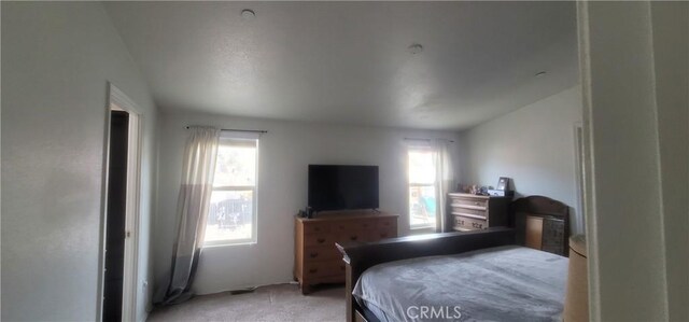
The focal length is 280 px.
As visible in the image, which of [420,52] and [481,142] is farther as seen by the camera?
[481,142]

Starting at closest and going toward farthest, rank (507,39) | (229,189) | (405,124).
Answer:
(507,39) → (229,189) → (405,124)

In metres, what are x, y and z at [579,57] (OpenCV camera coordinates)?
(0.28, -0.12, 0.34)

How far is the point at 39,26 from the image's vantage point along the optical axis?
42.0 inches

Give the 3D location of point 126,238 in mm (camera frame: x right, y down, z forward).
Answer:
(-1755, 624, 2287)

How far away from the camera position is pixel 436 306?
142 cm

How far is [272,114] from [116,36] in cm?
175

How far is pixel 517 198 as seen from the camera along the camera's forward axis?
3891 millimetres

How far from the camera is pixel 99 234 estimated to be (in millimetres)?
1586

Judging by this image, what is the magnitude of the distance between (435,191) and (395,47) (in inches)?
116

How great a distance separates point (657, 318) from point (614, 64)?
27 centimetres

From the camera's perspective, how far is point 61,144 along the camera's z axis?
123 centimetres

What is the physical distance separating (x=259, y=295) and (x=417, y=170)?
9.35ft

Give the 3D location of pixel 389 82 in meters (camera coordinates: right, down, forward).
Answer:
(0.42, -0.75, 2.70)

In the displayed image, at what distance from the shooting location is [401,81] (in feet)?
8.82

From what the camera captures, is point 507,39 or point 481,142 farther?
point 481,142

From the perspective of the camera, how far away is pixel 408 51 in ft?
7.07

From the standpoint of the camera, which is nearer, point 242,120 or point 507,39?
point 507,39

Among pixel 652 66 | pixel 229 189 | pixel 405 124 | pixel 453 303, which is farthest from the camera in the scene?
pixel 405 124

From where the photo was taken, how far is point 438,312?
1388 millimetres

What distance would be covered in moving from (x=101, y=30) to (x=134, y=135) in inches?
39.1

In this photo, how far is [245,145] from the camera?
3.57m

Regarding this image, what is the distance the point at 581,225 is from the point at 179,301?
4.44 m
